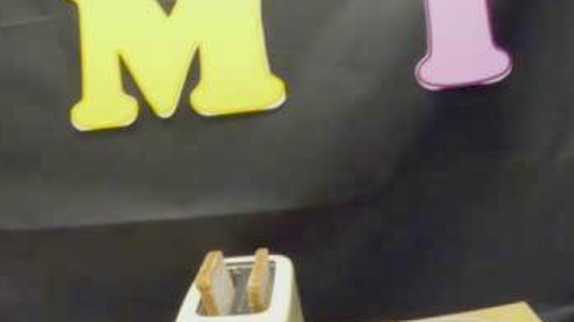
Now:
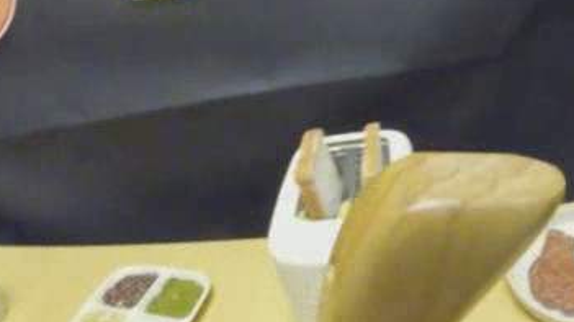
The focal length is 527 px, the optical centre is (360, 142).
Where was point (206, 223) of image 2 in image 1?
[126, 321]
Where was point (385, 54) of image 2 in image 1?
[280, 194]
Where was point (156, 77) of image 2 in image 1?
[90, 197]
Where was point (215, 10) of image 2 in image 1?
[144, 146]
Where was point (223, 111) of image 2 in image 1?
[144, 231]
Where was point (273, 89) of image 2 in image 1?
[188, 216]
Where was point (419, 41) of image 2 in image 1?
[308, 181]
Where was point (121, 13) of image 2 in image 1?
[67, 140]
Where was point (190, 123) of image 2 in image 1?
[116, 238]
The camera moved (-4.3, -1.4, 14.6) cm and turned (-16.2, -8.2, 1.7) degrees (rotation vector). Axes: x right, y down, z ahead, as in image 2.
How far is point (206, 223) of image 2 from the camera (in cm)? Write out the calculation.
Same point in image 1: (126, 321)
Lens distortion: too large to triangulate
Depth by eye ~ 80.6 cm
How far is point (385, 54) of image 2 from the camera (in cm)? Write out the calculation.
Same point in image 1: (280, 194)
Lens distortion: too large to triangulate
Depth by eye ~ 70.9 cm
